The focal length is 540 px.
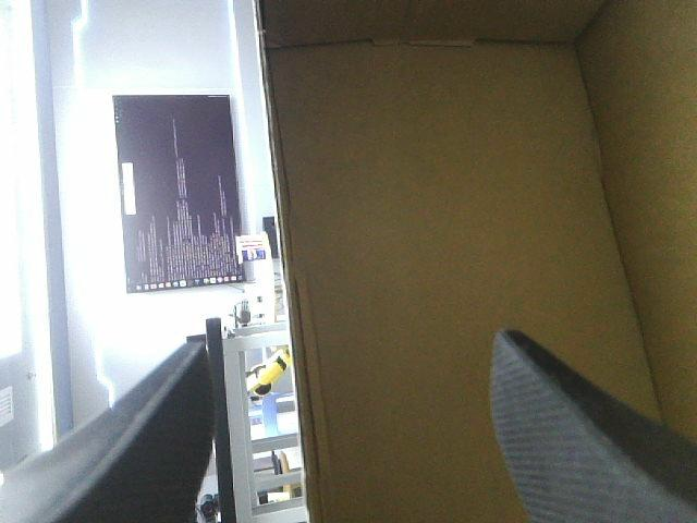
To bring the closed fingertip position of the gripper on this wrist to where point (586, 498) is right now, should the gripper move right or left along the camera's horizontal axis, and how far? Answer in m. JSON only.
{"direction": "right", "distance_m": 0.033}

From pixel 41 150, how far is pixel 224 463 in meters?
3.910

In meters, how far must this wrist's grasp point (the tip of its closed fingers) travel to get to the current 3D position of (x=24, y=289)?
4.842

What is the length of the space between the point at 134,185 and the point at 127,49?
4.209 feet

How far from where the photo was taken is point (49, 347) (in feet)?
13.937

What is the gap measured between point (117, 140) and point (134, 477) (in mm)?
5261

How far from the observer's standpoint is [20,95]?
4.434 meters

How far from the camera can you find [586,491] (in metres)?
0.077

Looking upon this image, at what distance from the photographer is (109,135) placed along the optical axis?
4.860m

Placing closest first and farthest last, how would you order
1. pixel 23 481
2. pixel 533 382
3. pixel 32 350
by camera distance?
pixel 23 481
pixel 533 382
pixel 32 350

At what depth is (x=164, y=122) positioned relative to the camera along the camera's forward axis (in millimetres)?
4959

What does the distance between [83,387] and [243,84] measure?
3.022 metres

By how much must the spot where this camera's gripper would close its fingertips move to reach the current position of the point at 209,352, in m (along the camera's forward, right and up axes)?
(1.543, -0.415, -0.333)

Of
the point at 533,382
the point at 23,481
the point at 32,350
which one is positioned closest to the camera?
the point at 23,481

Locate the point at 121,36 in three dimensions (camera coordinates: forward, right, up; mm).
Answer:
(5003, -2046, 1821)

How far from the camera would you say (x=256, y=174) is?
5029mm

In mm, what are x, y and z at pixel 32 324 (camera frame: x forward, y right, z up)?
(4240, -2428, -701)

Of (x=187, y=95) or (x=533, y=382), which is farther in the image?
(x=187, y=95)

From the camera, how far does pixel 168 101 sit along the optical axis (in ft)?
16.374

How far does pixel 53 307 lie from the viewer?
4429 mm

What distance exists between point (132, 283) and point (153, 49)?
217.2 centimetres

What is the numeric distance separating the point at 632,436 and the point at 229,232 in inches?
195.72

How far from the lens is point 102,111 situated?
4.873m

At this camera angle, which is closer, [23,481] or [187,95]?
[23,481]

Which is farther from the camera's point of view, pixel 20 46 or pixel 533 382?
pixel 20 46

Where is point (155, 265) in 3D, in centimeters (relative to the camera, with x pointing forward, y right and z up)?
(477.7, -166.7, -27.5)

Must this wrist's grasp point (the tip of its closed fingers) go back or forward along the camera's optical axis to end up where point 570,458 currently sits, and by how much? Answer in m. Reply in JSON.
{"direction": "back", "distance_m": 0.038}
